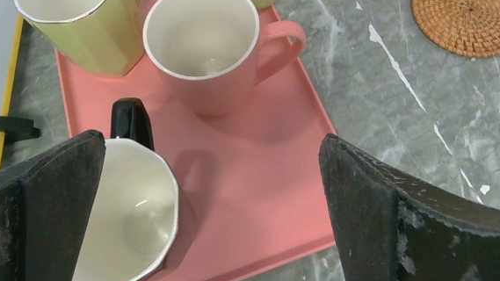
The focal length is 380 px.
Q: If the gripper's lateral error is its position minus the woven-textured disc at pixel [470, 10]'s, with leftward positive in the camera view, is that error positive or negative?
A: positive
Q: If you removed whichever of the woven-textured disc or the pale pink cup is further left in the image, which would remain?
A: the woven-textured disc
